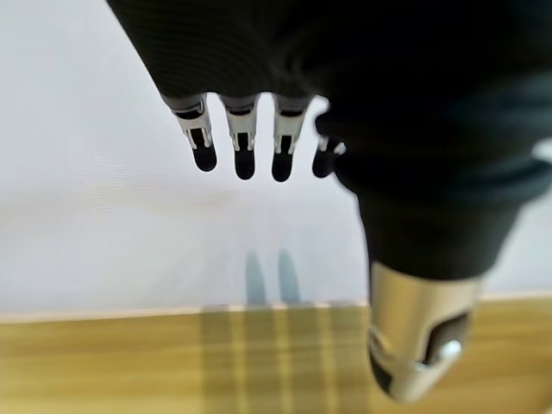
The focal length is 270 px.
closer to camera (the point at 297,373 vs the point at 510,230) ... The point at 510,230
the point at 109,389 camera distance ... 4.1 inches
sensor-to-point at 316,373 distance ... 4.6 inches
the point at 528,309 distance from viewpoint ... 5.4 inches
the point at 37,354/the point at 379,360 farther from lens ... The point at 37,354
